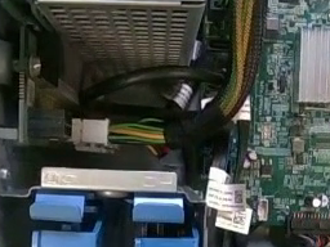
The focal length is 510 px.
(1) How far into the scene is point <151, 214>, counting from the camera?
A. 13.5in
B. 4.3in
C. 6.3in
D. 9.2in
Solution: C
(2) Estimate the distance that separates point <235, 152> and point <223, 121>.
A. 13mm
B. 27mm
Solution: B
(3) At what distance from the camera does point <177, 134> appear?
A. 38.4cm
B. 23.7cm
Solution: B
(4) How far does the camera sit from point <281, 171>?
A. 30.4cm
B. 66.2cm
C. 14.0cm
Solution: A
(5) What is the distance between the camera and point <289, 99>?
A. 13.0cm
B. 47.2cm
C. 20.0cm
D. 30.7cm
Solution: D
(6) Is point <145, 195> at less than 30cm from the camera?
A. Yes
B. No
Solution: A
